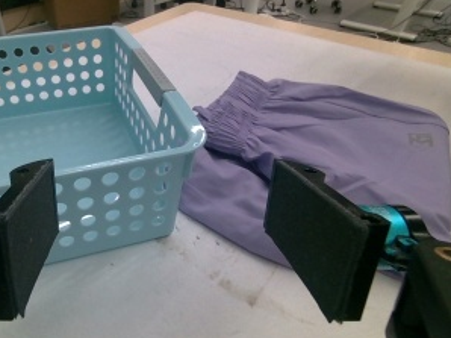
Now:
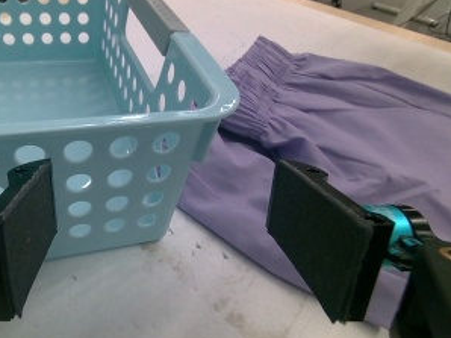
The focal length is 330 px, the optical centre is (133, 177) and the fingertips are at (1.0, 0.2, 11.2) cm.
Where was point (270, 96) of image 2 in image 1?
[249, 120]
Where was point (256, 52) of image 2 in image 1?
[237, 85]
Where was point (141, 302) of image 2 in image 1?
[159, 277]
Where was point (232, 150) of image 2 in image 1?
[219, 166]
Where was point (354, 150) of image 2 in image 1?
[312, 158]
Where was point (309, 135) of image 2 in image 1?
[277, 149]
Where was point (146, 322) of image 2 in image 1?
[163, 289]
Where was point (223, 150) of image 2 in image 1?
[211, 166]
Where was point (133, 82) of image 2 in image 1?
[141, 122]
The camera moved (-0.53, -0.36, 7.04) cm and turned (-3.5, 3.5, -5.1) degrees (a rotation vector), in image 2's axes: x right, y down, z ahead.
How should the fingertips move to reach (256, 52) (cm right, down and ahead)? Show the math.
Match in image 1: (237, 85)
Lens distortion: small
With the camera's turn undone = (237, 85) rotated by (3.5, -3.5, 5.1) degrees = (226, 74)
Shift in x = 226 - 256 = -30 px
Pixels from centre = 226 - 133 = 93 px
Depth = (focal length * move right - pixels from centre * move ahead) / shift = (330 * (-0.53) - 93 * 7.04) / (-30) = (-174.9 - 654.72) / (-30) = -829.62 / (-30) = 27.7 cm
Right of the camera = (x - centre x) * depth / focal length = (256 - 133) * 27.7 / 330 = 10.3 cm
Down from the camera = (y - centre y) * depth / focal length = (52 - 177) * 27.7 / 330 = -10.5 cm
From the fingertips = (right, down, depth) - fingertips = (10.3, -10.5, 27.7) - (1.0, 0.2, 11.2) = (9.3, -10.7, 16.5) cm
Would the fingertips close on that exact spot? no
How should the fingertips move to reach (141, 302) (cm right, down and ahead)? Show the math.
Match in image 1: (159, 277)
Lens distortion: small
With the camera's turn undone = (159, 277) rotated by (3.5, -3.5, 5.1) degrees = (131, 256)
Shift in y = 256 - 302 = -46 px
Pixels from centre = 256 - 177 = 79 px
Depth = (focal length * move down - pixels from centre * move ahead) / shift = (330 * (-0.36) - 79 * 7.04) / (-46) = (-118.8 - 556.16) / (-46) = -674.96 / (-46) = 14.7 cm
Right of the camera = (x - centre x) * depth / focal length = (141 - 133) * 14.7 / 330 = 0.4 cm
Down from the camera = (y - centre y) * depth / focal length = (302 - 177) * 14.7 / 330 = 5.6 cm
From the fingertips = (right, down, depth) - fingertips = (0.4, 5.6, 14.7) - (1.0, 0.2, 11.2) = (-0.6, 5.4, 3.5) cm
Would the fingertips close on that exact spot? no
